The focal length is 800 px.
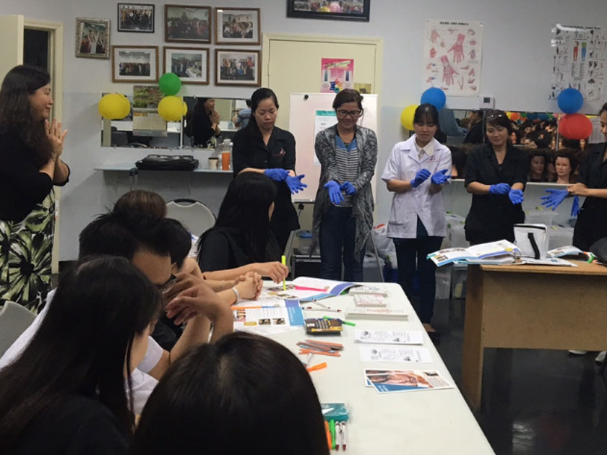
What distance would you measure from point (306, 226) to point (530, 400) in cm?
304

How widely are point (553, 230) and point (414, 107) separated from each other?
150 cm

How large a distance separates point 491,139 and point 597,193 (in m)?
0.72

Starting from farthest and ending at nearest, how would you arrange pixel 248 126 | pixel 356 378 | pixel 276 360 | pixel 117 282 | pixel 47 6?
pixel 47 6 → pixel 248 126 → pixel 356 378 → pixel 117 282 → pixel 276 360

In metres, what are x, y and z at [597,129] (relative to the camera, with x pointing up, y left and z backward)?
(0.82, -2.47, -6.55)

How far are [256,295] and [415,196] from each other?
2.22 m

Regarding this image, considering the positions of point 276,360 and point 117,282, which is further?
point 117,282

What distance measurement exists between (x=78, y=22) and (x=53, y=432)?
5677 mm

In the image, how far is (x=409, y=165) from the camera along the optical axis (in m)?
5.14

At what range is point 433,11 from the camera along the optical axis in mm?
6467

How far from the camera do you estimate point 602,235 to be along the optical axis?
4.48m

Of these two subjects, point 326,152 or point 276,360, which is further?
point 326,152

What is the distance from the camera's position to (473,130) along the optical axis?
645 centimetres

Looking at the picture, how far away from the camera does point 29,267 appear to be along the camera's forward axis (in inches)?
147

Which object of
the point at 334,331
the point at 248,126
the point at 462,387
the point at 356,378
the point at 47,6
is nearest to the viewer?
the point at 356,378

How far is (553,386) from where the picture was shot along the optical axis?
414 centimetres

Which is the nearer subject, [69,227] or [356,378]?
[356,378]

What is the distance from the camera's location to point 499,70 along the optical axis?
653cm

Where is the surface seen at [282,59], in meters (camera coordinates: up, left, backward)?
(1.37, 0.17, -6.49)

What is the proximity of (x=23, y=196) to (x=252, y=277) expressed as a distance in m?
1.26

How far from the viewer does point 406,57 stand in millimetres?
6484

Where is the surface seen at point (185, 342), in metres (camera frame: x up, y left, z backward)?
(-0.32, 0.33, -2.27)

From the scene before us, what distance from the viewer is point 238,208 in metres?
3.30
